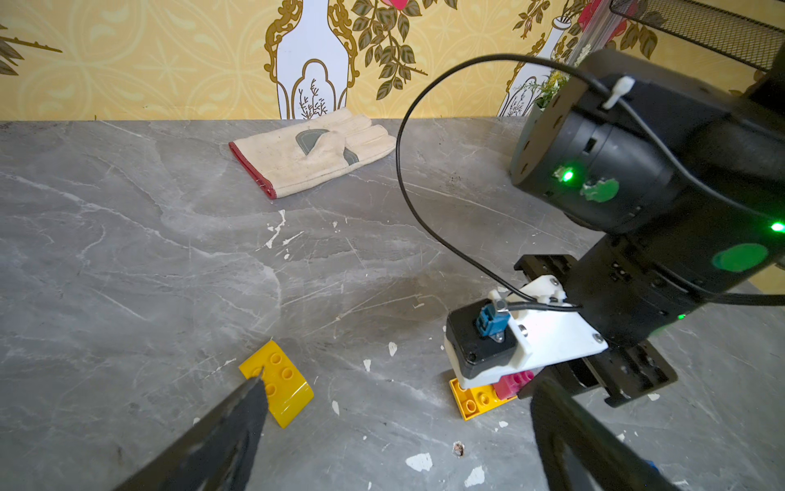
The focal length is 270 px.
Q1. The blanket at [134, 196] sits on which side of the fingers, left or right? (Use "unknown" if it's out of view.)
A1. unknown

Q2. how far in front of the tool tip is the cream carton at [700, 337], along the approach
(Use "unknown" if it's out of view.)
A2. unknown

